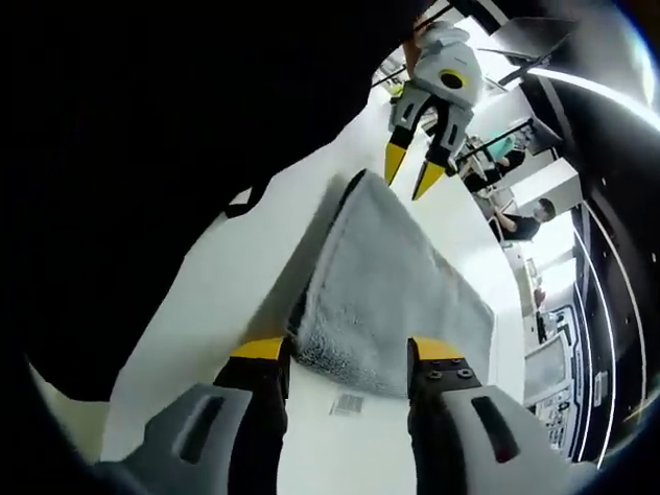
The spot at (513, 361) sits 472 mm from the camera.
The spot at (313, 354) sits 129 mm from the camera.
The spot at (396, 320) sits 182 mm from the camera.
